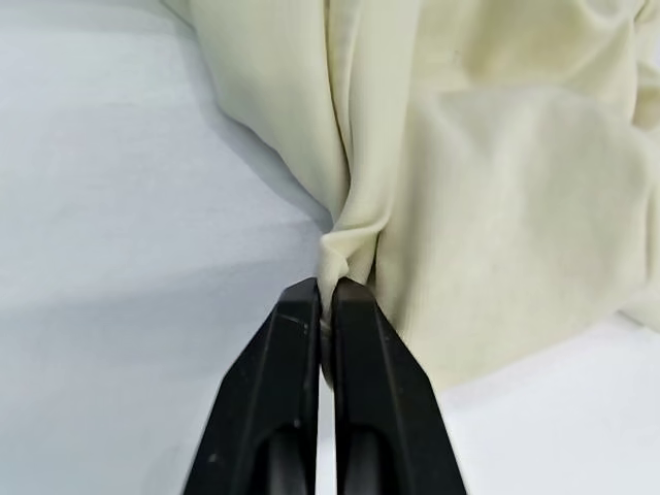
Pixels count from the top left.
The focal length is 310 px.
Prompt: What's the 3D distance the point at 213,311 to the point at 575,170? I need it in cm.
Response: roughly 13.2 cm

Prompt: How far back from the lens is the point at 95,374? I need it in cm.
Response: roughly 9.4 cm

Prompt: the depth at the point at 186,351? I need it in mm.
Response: roughly 100 mm

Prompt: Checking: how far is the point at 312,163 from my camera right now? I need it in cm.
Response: roughly 10.0 cm

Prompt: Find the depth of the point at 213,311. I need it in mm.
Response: roughly 104 mm

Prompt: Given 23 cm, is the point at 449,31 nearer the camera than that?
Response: yes

